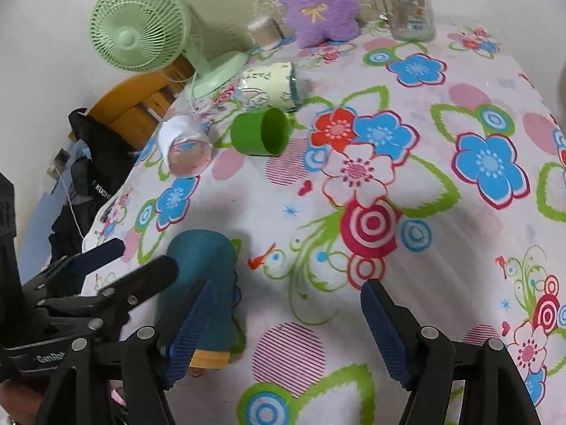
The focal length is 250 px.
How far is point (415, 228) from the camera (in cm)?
17.1
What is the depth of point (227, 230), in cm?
25.0
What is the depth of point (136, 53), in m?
0.321
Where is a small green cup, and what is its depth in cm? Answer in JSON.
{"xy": [263, 132], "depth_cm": 24.9}
